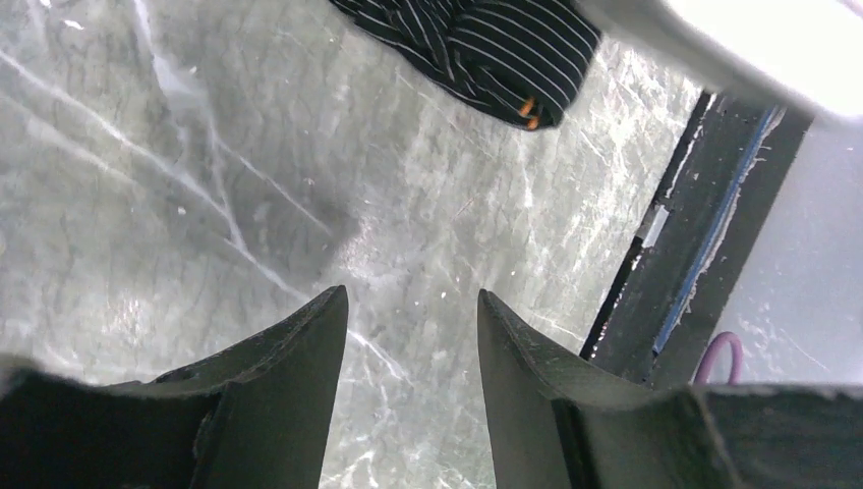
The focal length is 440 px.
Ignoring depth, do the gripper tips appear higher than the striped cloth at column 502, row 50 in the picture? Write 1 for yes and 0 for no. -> 0.
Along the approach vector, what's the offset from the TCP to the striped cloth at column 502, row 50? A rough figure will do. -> Approximately 9 cm.
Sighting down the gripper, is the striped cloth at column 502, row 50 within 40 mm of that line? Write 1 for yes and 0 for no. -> 0
